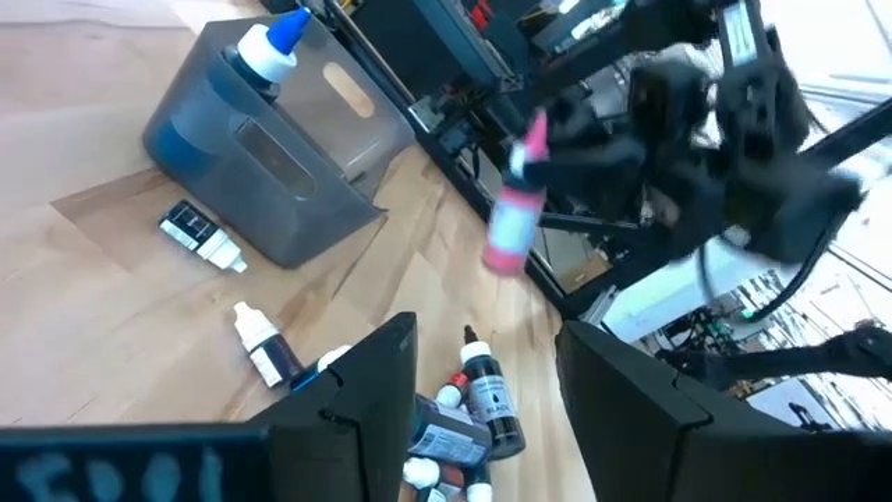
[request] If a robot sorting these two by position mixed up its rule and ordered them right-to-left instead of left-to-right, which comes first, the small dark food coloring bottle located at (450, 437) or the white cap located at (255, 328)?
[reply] The small dark food coloring bottle
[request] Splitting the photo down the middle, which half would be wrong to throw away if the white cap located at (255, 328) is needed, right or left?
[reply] Left
